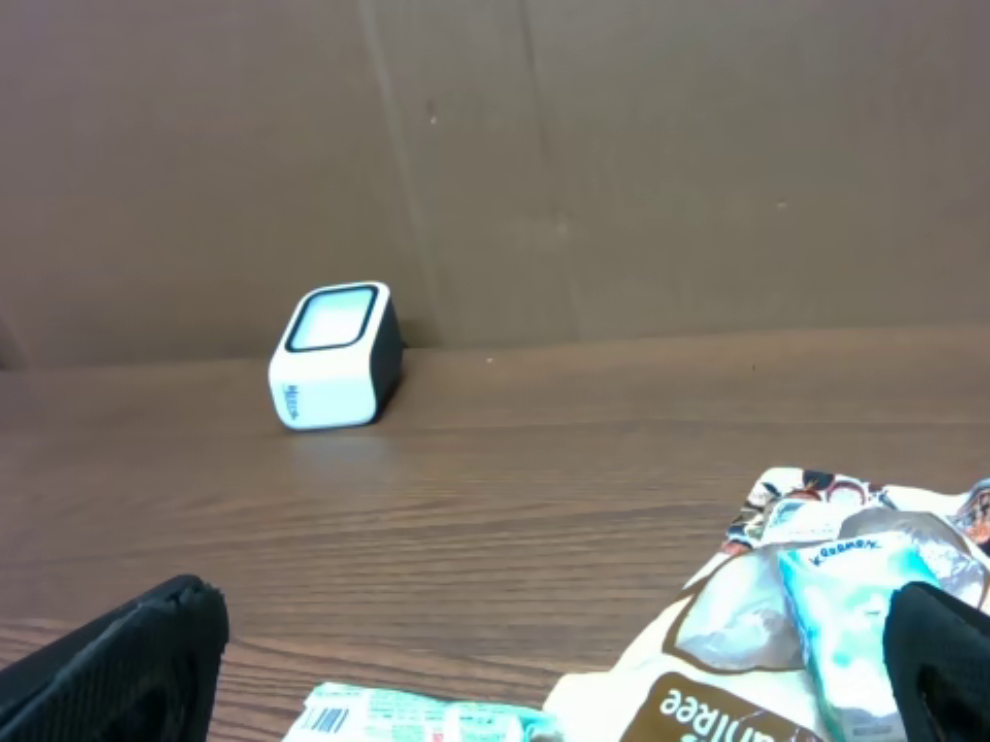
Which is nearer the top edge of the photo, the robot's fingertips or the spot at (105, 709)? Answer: The robot's fingertips
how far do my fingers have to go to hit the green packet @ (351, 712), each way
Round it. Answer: Left by 9 centimetres, down by 17 centimetres, forward by 12 centimetres
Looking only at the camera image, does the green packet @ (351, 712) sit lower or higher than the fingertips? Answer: Lower
